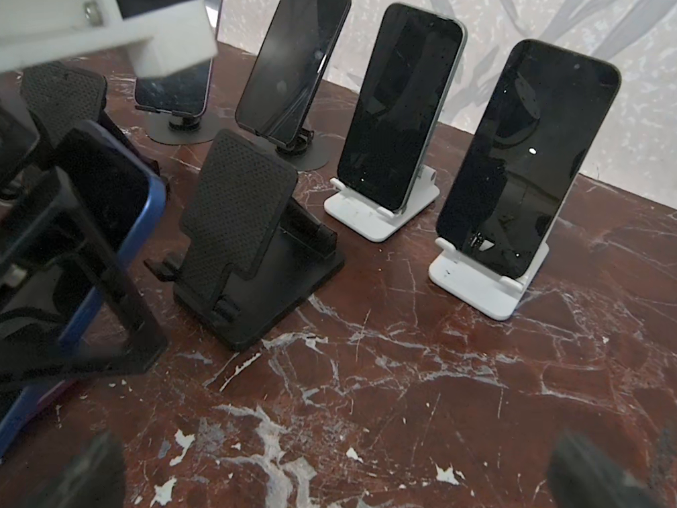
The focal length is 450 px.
If I push the blue-cased phone located at (115, 185) from its right side, will it move away from the centre or toward the centre of the photo?
1) away from the centre
2) toward the centre
1
Want the blue-cased phone located at (115, 185) closer to the image centre? Push it from which side, right or left?
1) right
2) left
2
